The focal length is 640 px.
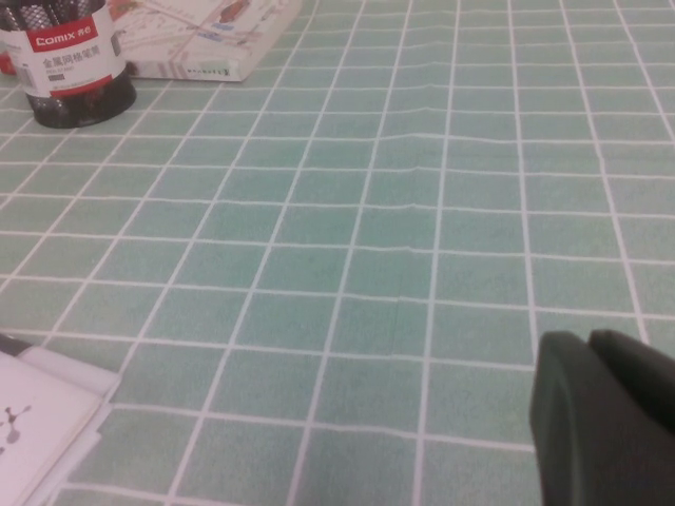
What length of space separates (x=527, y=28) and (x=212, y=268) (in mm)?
404

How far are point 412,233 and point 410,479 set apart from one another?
15.9 cm

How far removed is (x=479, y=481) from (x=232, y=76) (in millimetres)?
423

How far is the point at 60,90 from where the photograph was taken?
50.5 cm

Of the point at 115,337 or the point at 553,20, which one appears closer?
the point at 115,337

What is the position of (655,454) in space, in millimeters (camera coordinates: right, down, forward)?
(38, 23, 75)

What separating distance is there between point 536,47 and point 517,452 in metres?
0.413

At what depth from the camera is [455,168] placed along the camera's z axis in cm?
42.3

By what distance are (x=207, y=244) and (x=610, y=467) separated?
33.1 centimetres

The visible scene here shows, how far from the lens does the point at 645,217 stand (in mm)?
365

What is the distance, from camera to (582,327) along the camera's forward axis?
0.306 m

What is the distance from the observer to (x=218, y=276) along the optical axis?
359mm

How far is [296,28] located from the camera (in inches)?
25.64

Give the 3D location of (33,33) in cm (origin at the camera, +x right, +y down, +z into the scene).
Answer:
(-22.1, -17.0, 47.9)

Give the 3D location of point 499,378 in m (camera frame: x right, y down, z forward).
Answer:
(0.076, 0.053, 0.286)

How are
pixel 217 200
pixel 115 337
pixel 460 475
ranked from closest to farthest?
pixel 460 475
pixel 115 337
pixel 217 200

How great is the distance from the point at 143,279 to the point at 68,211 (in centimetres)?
10.3

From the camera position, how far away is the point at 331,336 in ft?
1.033

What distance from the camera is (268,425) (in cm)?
27.8

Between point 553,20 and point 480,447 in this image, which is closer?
point 480,447

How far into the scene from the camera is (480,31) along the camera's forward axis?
0.601 meters

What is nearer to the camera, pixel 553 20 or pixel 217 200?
pixel 217 200

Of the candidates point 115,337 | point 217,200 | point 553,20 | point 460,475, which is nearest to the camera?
point 460,475
